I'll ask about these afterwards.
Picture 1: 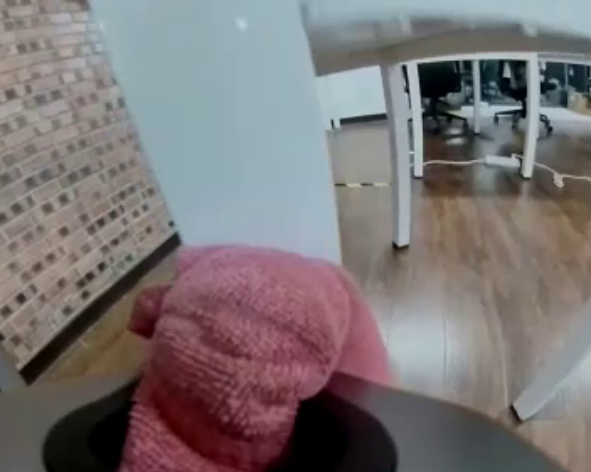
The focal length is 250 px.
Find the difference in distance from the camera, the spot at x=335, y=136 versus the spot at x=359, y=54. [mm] ~2296 mm
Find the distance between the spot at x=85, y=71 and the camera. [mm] ~775 mm
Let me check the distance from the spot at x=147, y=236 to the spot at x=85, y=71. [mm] ~898 mm
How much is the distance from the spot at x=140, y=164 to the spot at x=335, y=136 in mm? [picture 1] ~2410 mm
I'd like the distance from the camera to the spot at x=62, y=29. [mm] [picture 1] ~626 mm
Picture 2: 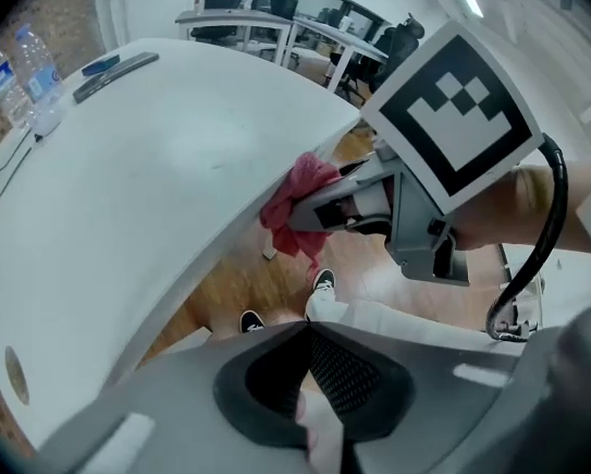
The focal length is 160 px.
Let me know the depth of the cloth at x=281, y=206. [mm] ~156 mm
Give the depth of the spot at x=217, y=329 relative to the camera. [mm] ~687 mm
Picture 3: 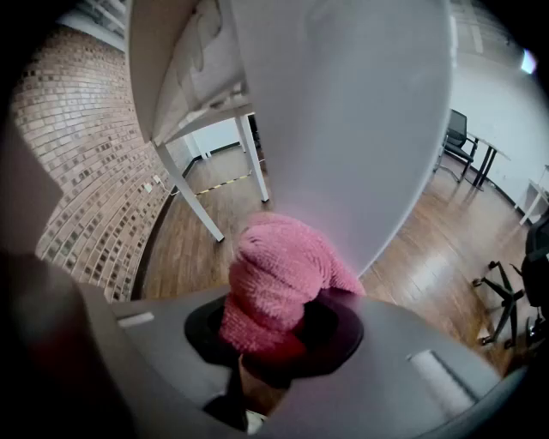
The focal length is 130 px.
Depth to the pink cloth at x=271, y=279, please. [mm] ~65 mm
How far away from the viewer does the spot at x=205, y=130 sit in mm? ~2525 mm
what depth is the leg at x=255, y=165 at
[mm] ~904 mm
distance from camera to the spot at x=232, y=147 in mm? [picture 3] ~3034 mm
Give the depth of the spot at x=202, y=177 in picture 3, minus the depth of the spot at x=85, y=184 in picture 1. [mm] 1068 mm
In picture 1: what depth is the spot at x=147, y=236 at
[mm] ~1198 mm
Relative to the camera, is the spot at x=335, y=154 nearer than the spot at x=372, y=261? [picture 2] No
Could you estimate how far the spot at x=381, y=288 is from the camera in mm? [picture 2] ~962 mm
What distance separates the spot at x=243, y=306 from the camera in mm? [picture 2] ~751 mm
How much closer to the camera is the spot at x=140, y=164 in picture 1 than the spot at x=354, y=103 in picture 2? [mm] 421 mm
